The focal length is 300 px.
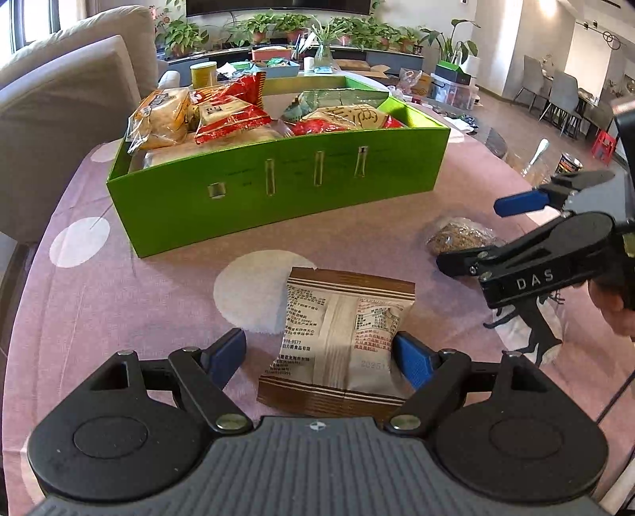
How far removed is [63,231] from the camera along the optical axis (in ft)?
0.687

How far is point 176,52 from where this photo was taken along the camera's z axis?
5.211ft

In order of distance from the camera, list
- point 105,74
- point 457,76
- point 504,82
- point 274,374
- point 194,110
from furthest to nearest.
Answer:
point 504,82 > point 457,76 > point 105,74 > point 194,110 > point 274,374

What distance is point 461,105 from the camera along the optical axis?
7.535 ft

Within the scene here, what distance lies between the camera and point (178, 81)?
0.761 meters

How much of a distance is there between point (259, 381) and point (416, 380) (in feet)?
0.232

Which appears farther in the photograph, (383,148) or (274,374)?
(383,148)

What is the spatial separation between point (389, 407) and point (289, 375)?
1.93 inches

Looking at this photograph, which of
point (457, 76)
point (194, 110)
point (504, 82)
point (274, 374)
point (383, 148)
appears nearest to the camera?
point (274, 374)

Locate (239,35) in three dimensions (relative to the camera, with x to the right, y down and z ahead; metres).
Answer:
(-0.599, -1.788, 1.735)

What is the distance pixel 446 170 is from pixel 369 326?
0.246m

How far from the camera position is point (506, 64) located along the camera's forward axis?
8.994 feet

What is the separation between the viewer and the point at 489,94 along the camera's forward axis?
3251 mm

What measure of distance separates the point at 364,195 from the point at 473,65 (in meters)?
3.251

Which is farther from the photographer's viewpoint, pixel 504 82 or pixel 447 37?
pixel 504 82

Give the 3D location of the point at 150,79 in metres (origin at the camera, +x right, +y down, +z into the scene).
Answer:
(-0.345, -0.387, 0.455)

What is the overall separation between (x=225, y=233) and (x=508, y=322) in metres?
0.212

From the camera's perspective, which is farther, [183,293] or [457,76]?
[457,76]

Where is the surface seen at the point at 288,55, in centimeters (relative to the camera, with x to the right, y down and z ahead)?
(-12.1, -89.1, 102.8)

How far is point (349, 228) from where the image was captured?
0.224m

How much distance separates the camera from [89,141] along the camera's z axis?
1.309ft

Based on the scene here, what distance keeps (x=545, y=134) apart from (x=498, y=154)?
2.968 meters

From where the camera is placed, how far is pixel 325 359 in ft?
0.444
